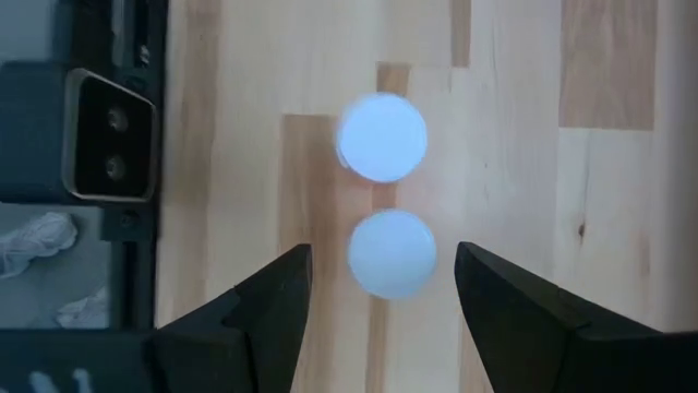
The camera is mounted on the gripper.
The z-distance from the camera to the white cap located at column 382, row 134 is 10.4 cm.
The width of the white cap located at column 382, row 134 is 2.6 cm.
